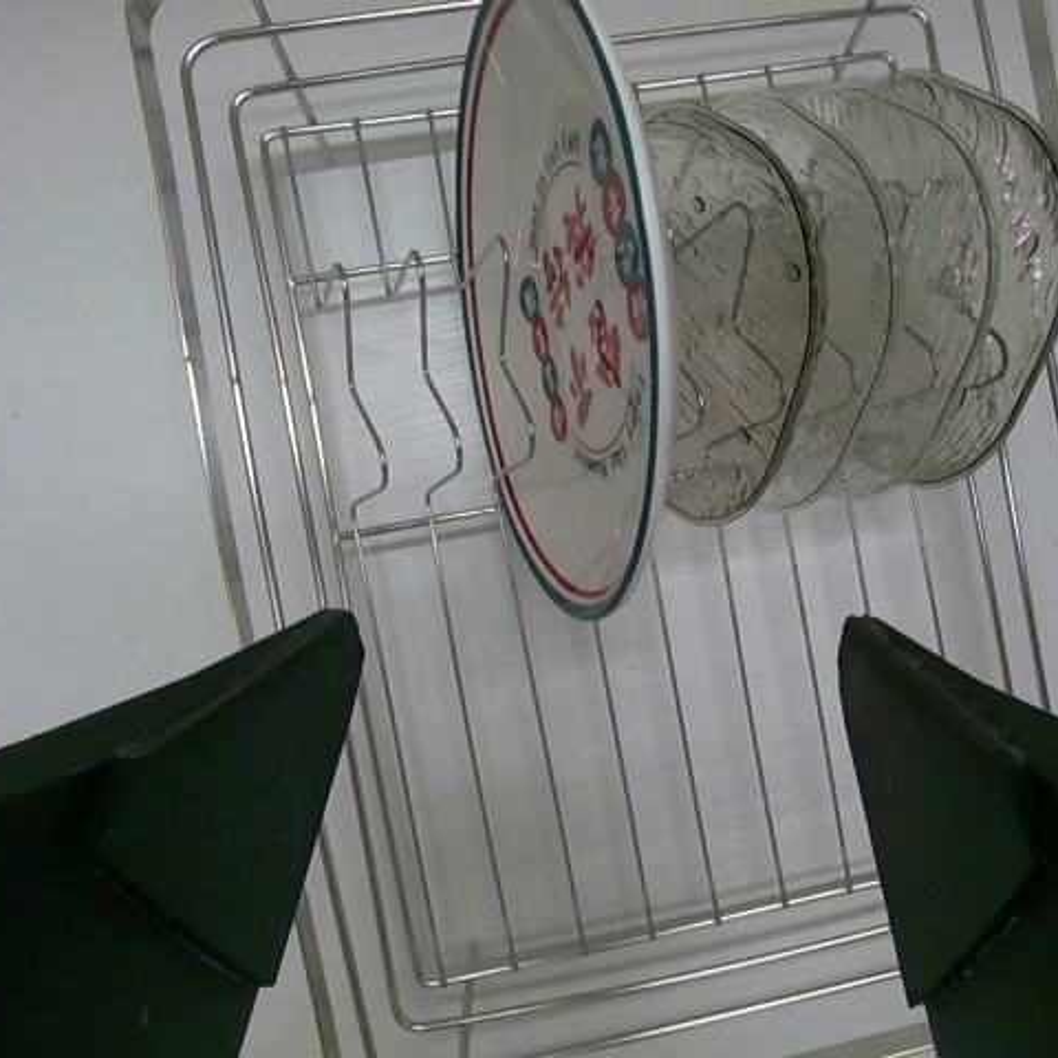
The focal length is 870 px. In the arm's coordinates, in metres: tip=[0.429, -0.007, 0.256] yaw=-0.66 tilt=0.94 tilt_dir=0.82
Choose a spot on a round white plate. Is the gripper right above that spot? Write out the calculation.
Round white plate: pixel (569, 369)
Spot straight below the gripper: (564, 610)
Gap right in the image ≈ 0.001 m
Gap up in the image ≈ 0.083 m
Image right, in the arm's axes = (cos(yaw), sin(yaw)) = (cos(-0.66), sin(-0.66)) = (0.790, -0.613)
Image up, in the arm's axes = (-sin(yaw), cos(yaw)) = (0.613, 0.790)
Move = gap right × image right + gap up × image up = 0.001 × (0.790, -0.613) + 0.083 × (0.613, 0.790) = (0.052, 0.065) m
New position = tip + move = (0.429, -0.007) + (0.052, 0.065) = (0.481, 0.058) m
Length of the move = √(0.052² + 0.065²) = 0.083 m
Lined up (within 0.02 m)? 0.083 ≥ 0.02, so no
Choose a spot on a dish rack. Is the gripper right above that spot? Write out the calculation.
Dish rack: pixel (594, 838)
Spot straight below the gripper: (564, 610)
Gap right in the image ≈ 0.017 m
Gap up in the image ≈ -0.106 m
Image right, in the arm's axes = (cos(yaw), sin(yaw)) = (cos(-0.66), sin(-0.66)) = (0.790, -0.613)
Image up, in the arm's axes = (-sin(yaw), cos(yaw)) = (0.613, 0.790)
Move = gap right × image right + gap up × image up = 0.017 × (0.790, -0.613) + (-0.106) × (0.613, 0.790) = (-0.052, -0.094) m
New position = tip + move = (0.429, -0.007) + (-0.052, -0.094) = (0.377, -0.101) m
Length of the move = √((-0.052)² + (-0.094)²) = 0.107 m
Lined up (within 0.02 m)? 0.107 ≥ 0.02, so no
